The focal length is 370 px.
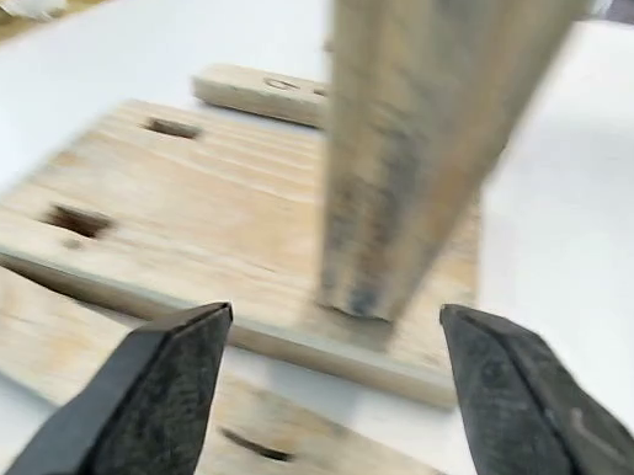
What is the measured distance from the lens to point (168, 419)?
6.4 centimetres

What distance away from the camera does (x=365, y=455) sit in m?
0.114

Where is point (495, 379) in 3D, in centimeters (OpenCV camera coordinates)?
(3.3, 2.7, 6.7)

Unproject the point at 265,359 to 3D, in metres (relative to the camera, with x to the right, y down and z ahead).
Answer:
(-0.022, 0.053, 0.156)

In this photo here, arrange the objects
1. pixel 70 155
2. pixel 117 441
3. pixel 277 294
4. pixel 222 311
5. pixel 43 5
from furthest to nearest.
pixel 43 5, pixel 70 155, pixel 277 294, pixel 222 311, pixel 117 441

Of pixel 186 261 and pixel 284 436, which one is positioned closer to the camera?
pixel 284 436

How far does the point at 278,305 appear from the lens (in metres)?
0.147

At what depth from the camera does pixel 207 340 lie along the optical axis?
8.3 cm

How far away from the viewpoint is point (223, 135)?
24.2 centimetres

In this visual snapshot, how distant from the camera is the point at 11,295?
0.520 ft

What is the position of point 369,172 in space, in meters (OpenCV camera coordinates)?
(0.013, -0.015, 0.090)

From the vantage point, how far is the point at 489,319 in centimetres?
7.8

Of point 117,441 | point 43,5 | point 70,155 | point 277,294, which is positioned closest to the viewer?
point 117,441

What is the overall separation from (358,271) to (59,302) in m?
0.128

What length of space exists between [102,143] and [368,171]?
0.669 feet

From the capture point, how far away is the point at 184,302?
149mm

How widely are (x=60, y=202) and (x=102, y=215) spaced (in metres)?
0.026

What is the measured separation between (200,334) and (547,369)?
6.7cm

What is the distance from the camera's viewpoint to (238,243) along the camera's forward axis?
0.564ft

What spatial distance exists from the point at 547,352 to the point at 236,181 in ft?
0.571

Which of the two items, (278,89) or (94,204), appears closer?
(94,204)
